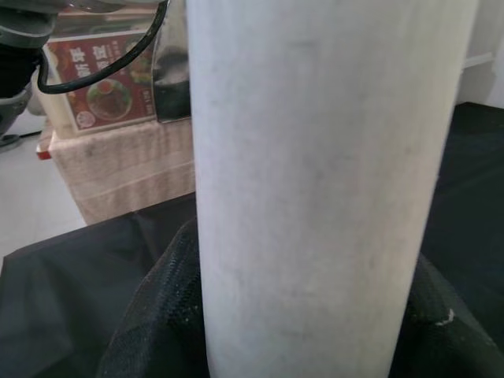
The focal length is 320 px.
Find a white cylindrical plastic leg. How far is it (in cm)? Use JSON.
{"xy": [323, 98], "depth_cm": 4.6}
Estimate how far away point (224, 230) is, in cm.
5.4
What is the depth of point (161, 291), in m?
0.06
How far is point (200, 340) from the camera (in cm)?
6.2
